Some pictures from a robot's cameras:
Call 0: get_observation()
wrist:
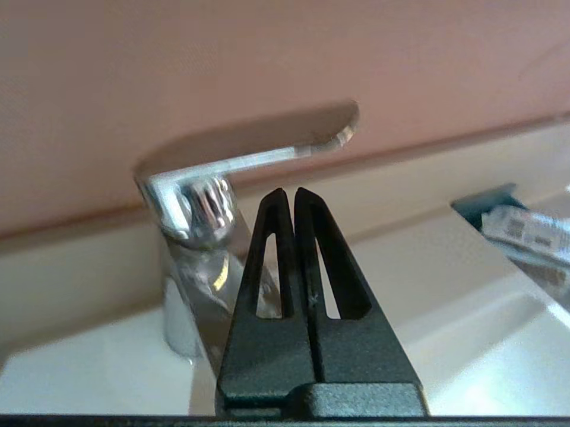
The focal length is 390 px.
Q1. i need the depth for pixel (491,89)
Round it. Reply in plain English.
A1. The depth is 34 cm.

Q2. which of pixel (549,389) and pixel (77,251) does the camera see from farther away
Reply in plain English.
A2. Pixel (549,389) lies farther out.

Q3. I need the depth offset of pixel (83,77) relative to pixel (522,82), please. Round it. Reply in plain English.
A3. My estimate is -17 cm.

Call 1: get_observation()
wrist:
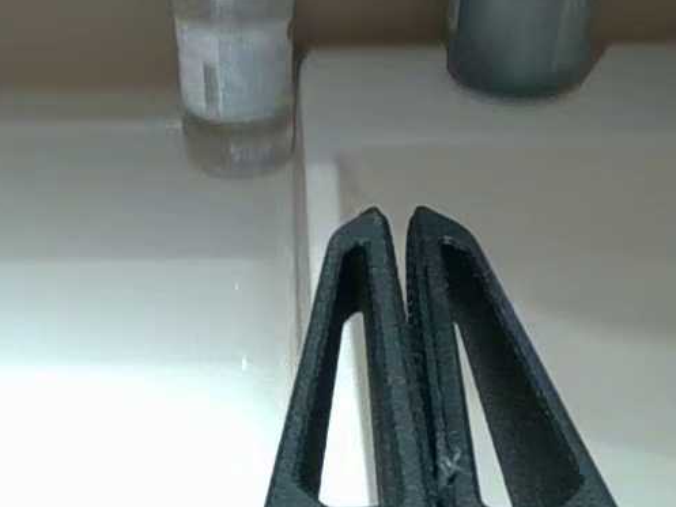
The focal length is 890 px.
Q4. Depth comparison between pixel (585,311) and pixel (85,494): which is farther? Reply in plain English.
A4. Farther: pixel (585,311)

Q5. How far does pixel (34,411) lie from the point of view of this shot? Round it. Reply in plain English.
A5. About 38 cm.

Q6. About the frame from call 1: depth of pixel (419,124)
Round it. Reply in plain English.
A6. 47 cm, roughly.

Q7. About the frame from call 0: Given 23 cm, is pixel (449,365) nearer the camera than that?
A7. No.

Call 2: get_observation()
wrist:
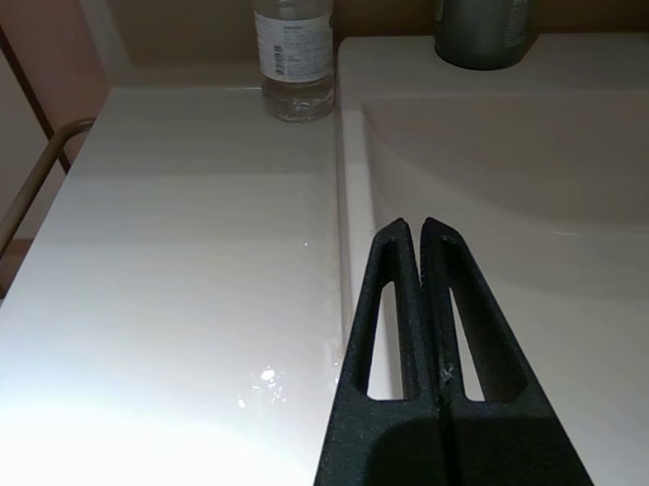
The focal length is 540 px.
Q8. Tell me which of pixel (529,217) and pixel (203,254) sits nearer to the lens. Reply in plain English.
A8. pixel (203,254)

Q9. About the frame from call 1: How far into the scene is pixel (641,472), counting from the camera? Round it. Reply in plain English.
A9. The camera is 43 cm from pixel (641,472).

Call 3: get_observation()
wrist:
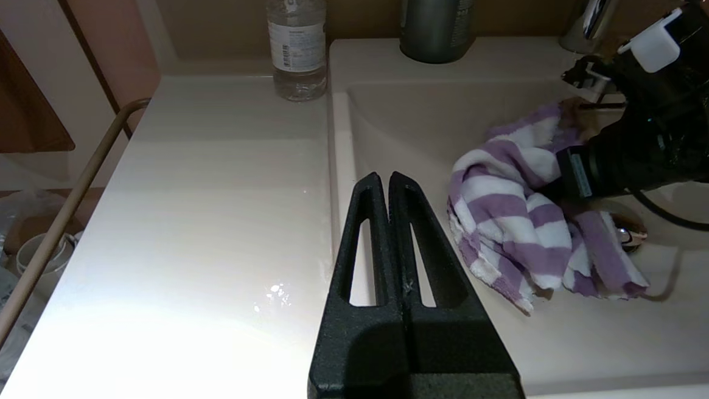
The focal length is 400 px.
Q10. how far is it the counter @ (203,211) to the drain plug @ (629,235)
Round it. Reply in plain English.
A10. They're about 43 cm apart.

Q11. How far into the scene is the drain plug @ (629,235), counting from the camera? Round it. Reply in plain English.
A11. Maybe 41 cm.

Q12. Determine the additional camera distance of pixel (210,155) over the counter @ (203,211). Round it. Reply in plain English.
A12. Roughly 6 cm.

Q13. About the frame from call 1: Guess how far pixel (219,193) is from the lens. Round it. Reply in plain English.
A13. It's 52 cm away.

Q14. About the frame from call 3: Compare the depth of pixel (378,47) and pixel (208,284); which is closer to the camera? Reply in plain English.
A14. Should be pixel (208,284).

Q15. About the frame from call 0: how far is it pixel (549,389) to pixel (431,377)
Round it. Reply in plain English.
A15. Around 9 cm.

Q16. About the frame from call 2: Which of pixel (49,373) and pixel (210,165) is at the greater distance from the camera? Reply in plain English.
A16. Pixel (210,165) is farther.

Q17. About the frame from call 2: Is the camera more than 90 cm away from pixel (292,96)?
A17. No.

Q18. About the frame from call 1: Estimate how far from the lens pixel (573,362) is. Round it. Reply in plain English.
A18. Its depth is about 48 cm.

